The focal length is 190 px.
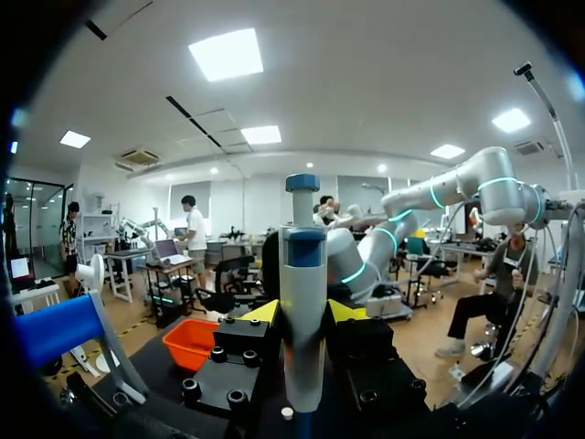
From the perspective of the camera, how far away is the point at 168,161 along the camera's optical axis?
3393 mm

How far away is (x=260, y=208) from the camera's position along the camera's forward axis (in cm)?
517.6

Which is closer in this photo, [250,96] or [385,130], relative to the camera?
[250,96]

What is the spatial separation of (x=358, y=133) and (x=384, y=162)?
136.7 cm

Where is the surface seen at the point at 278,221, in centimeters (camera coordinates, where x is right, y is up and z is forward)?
(-62.5, 19.1, 516.2)

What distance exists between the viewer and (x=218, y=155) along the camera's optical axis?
140.93 inches

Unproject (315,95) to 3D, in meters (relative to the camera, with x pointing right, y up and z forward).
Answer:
(0.166, 1.586, 1.911)

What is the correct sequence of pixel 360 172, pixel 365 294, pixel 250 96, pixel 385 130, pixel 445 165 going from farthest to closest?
pixel 360 172
pixel 445 165
pixel 385 130
pixel 250 96
pixel 365 294

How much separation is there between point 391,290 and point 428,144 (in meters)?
2.839

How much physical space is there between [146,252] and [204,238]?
1.126 metres

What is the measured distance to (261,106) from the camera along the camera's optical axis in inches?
82.53

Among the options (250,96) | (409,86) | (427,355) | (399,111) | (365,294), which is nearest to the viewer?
(365,294)

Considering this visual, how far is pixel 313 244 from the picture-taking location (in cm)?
8.9

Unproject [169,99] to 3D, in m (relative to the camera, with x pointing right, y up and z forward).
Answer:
(-1.517, 1.490, 1.456)

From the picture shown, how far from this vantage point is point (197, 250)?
2.590 metres

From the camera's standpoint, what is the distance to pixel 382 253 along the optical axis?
433 millimetres

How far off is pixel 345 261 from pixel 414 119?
292.1 cm

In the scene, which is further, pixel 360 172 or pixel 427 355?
pixel 360 172

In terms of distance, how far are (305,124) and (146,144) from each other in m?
2.792

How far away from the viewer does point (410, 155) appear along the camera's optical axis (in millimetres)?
3580

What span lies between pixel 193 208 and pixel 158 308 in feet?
5.204

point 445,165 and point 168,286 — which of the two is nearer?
point 168,286

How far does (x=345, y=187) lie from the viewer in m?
5.265
